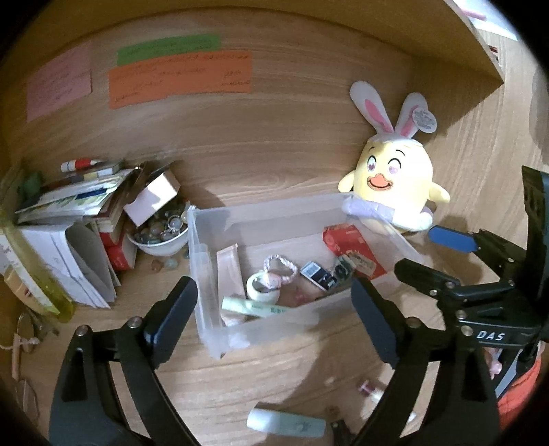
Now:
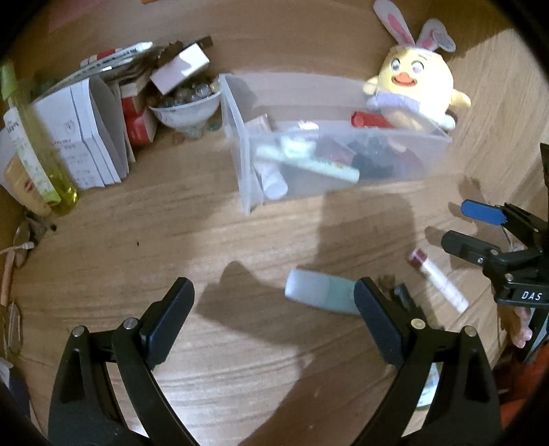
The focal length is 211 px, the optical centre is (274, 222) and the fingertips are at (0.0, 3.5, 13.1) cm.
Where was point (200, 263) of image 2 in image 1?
[184, 397]
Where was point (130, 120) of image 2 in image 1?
[111, 250]
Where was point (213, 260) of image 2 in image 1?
[193, 396]
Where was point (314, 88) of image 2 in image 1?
[284, 212]
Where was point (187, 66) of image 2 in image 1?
[156, 199]
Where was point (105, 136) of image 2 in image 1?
[89, 273]
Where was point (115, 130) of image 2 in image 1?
[98, 264]
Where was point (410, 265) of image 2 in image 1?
[358, 393]
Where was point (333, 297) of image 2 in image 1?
[284, 427]
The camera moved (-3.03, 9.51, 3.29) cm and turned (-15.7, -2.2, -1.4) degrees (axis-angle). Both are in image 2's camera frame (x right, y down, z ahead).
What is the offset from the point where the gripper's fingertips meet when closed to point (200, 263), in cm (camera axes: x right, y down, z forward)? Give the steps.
Same point in image 1: (184, 397)
Lens distortion: too large to triangulate
Estimated depth ≈ 15.3 cm
Right of the camera ≈ -5.6 cm
Down from the camera ≈ 3.2 cm
From the fingertips = (right, down, depth) − fingertips = (-5.6, 3.2, 15.3) − (0.0, 3.5, 13.1) = (-5.6, -0.3, 2.2) cm
Between the fingers? no
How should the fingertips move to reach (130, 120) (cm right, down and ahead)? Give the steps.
Same point in image 1: (111, 250)
Lens distortion: too large to triangulate
Estimated depth ≈ 18.9 cm
Right of the camera ≈ -17.3 cm
Down from the camera ≈ -12.3 cm
From the fingertips = (right, down, depth) − fingertips = (-17.3, -12.3, 18.9) − (0.0, 3.5, 13.1) = (-17.3, -15.8, 5.8) cm
Between the fingers? no
